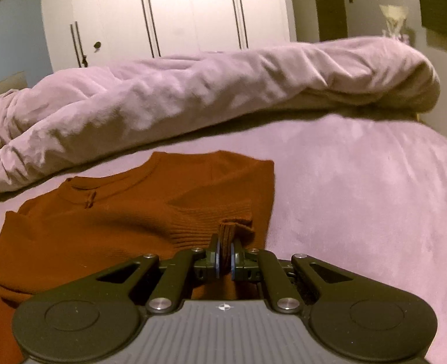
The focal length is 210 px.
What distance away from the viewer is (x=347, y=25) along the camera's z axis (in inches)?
77.66

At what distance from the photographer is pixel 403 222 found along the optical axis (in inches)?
6.08

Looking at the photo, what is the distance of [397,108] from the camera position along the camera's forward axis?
14.56 inches

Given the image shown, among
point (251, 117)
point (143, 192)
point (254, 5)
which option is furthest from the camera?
point (254, 5)

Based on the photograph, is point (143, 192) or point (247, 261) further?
point (143, 192)

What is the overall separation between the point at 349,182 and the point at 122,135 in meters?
0.379

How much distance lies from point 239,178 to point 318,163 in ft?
0.356

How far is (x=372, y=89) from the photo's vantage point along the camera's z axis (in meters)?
0.321

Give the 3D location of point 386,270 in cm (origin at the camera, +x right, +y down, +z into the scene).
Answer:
(12.8, 6.8, 12.4)

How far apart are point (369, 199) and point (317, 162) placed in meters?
0.085

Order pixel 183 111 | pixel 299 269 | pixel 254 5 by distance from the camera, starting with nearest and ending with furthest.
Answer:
pixel 299 269 < pixel 183 111 < pixel 254 5

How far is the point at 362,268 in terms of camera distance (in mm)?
133

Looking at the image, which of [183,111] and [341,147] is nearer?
[341,147]

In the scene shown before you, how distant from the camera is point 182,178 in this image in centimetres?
26.9

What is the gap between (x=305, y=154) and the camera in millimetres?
274

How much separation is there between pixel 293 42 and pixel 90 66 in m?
1.972

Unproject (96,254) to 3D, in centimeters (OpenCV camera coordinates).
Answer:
(-11.5, 6.5, 16.5)

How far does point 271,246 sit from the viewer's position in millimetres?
172

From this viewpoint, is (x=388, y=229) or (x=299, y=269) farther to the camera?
(x=388, y=229)

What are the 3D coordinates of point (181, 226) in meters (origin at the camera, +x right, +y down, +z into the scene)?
(-0.034, 0.035, 0.167)

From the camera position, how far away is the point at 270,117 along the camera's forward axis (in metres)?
0.398

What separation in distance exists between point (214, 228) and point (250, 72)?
11.86 inches

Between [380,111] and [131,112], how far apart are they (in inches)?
20.30
